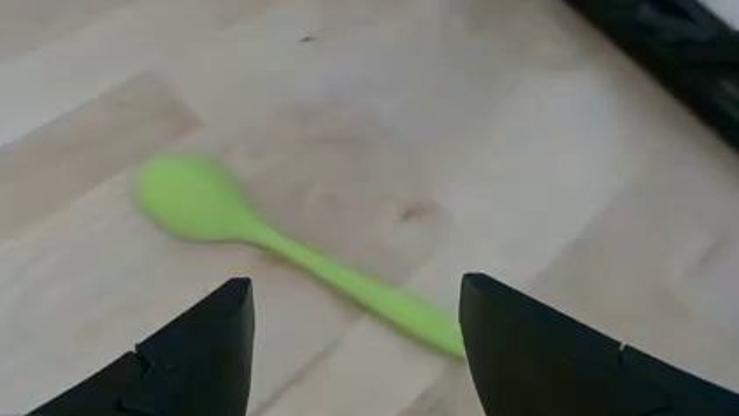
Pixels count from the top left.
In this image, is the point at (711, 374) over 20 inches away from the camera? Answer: no
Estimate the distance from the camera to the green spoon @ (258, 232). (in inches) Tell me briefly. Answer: It's roughly 11.6 inches from the lens.
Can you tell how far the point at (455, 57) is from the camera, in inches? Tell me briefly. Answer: 15.2 inches or so.
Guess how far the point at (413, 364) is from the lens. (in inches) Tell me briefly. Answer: 11.5 inches.
